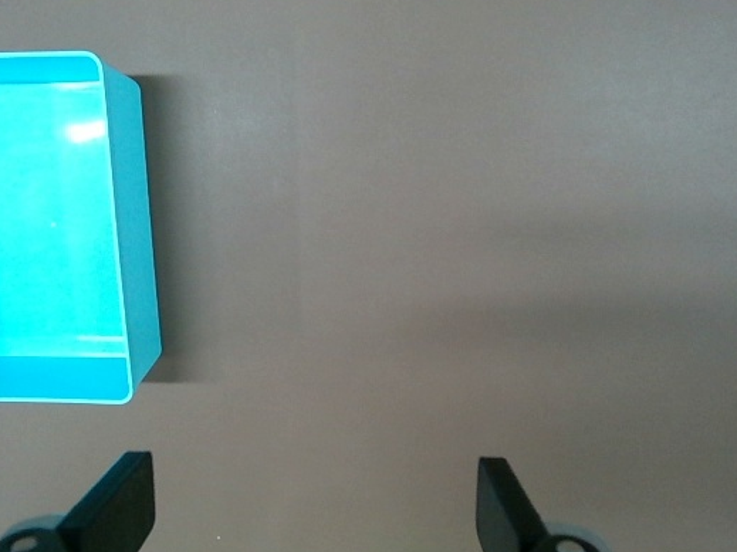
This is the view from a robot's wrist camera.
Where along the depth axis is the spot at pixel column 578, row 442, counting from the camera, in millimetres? approximately 632 mm
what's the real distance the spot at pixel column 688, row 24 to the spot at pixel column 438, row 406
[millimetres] approximately 463 mm
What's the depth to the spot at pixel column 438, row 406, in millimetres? approximately 625 mm
